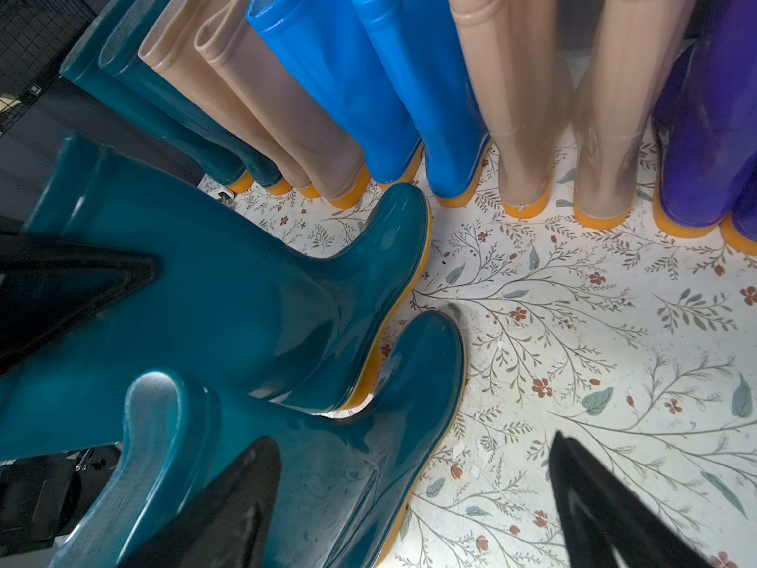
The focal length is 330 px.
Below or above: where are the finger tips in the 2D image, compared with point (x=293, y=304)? below
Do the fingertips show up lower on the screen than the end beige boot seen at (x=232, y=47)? yes
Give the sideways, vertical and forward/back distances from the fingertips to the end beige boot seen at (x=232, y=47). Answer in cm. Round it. left by 17; up by 12; forward by 29
